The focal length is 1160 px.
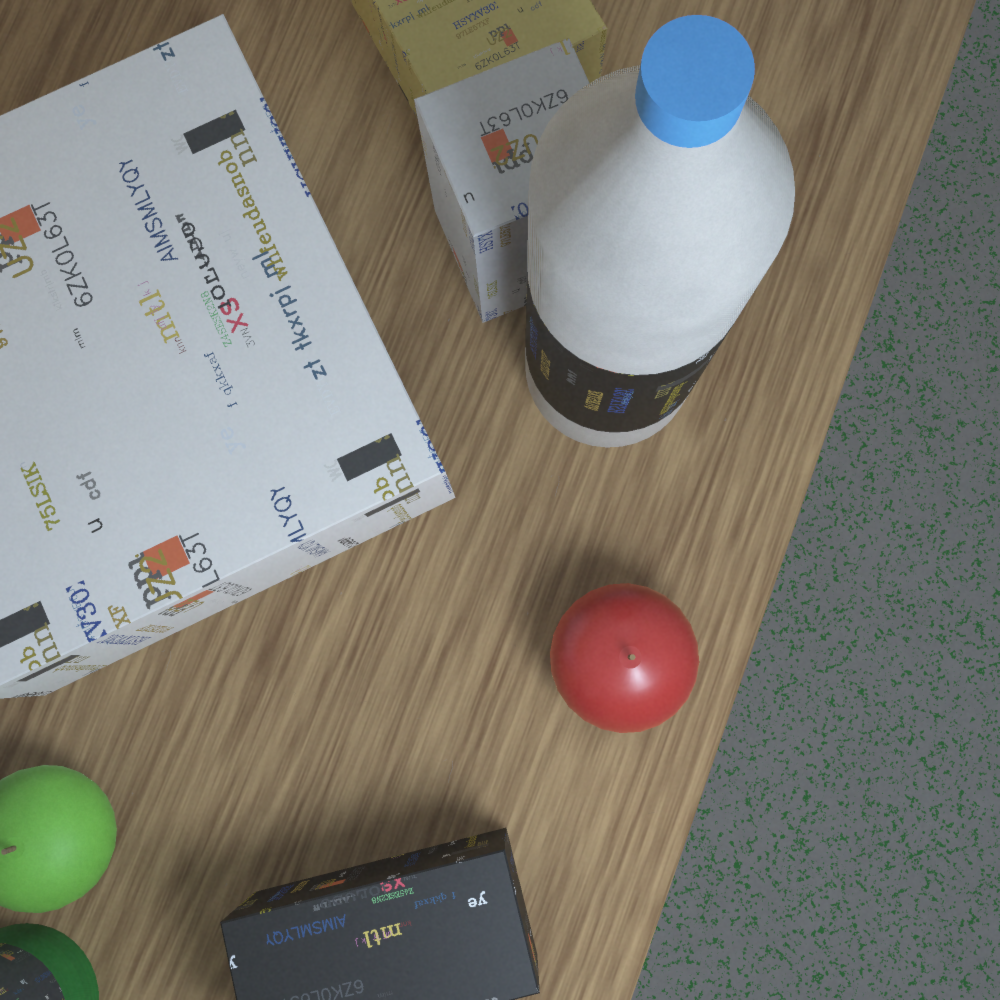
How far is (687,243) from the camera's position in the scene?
35.4 cm

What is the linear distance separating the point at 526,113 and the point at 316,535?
207mm

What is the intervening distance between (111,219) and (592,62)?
0.254 metres

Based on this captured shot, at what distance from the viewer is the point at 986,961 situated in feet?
4.189

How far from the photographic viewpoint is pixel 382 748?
1.933ft

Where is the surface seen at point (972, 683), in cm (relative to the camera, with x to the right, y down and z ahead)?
(53.6, 20.8, 131.9)

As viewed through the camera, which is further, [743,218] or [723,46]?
[743,218]

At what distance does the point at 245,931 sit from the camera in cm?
51.0

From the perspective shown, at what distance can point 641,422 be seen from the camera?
21.74 inches

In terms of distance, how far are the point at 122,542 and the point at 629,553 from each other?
9.83 inches

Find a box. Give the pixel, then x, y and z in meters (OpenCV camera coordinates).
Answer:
(391,930), at (-0.048, 0.189, 0.509)

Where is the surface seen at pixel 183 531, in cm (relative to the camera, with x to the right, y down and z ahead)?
(-14.2, 1.4, 52.0)

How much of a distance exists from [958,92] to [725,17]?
919 mm

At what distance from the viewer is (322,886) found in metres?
0.540

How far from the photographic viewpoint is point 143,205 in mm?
542

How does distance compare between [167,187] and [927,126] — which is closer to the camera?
[167,187]

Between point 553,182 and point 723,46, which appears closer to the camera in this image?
point 723,46

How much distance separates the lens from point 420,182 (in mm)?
631
